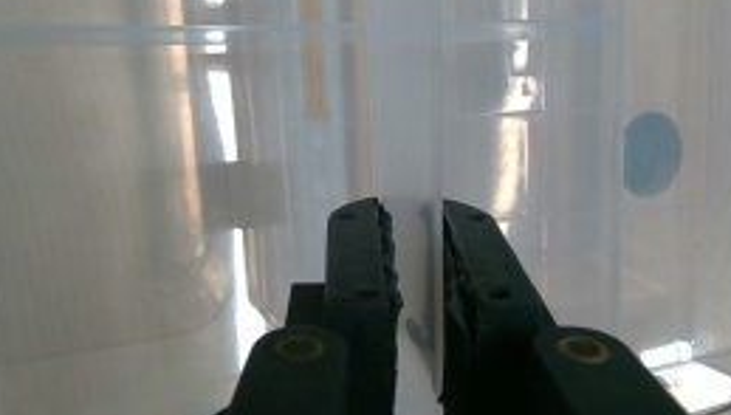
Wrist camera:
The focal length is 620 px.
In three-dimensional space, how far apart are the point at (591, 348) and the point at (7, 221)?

Approx. 0.237 meters

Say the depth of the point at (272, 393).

Approx. 0.062 meters

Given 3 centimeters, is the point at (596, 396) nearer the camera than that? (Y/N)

N

